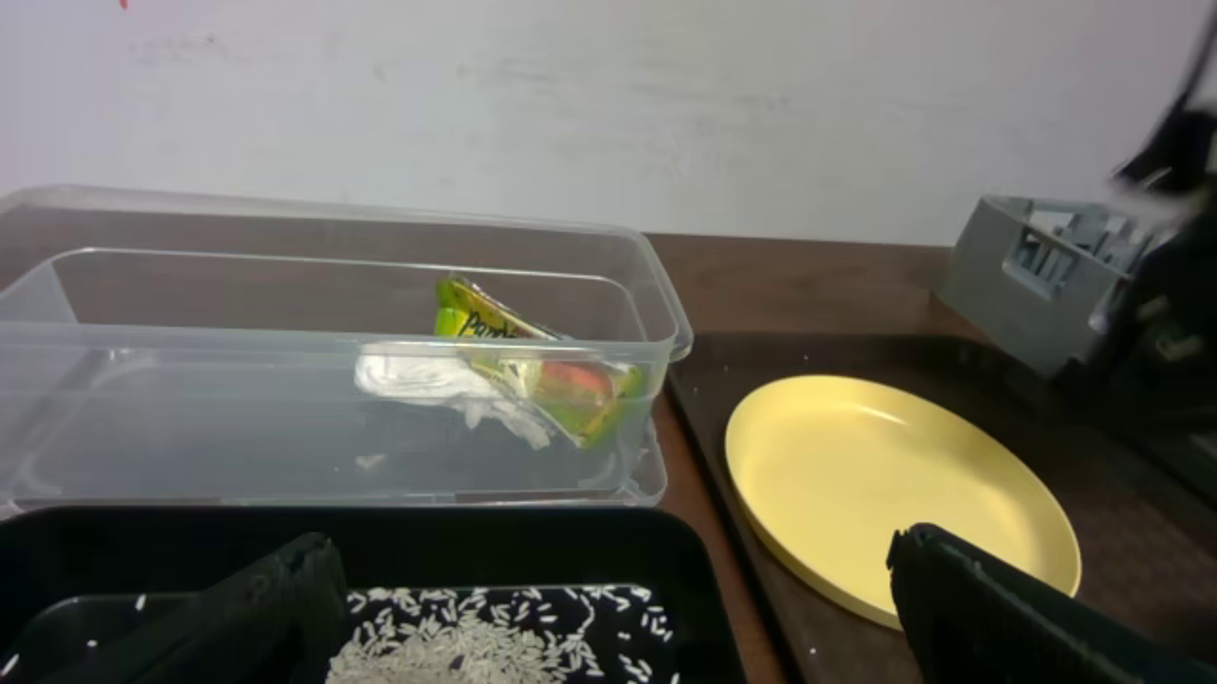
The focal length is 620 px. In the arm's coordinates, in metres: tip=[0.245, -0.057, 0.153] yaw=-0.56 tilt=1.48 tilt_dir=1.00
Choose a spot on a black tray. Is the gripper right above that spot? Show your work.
Black tray: pixel (90, 557)
Going straight down, the gripper lands: below the image
Offset right in the image ≈ -0.177 m
Offset up in the image ≈ 0.091 m
Image right, in the arm's axes = (cos(yaw), sin(yaw)) = (cos(-0.56), sin(-0.56)) = (0.847, -0.531)
Image up, in the arm's axes = (-sin(yaw), cos(yaw)) = (0.531, 0.847)
Move = offset right · image right + offset up · image up = -0.177 · (0.847, -0.531) + 0.091 · (0.531, 0.847) = (-0.102, 0.171) m
Goal = tip + move = (0.245, -0.057) + (-0.102, 0.171) = (0.143, 0.114) m
Length of the move = √((-0.102)² + 0.171²) = 0.199 m
Lined up (within 0.02 m)? 0.199 ≥ 0.02, so no
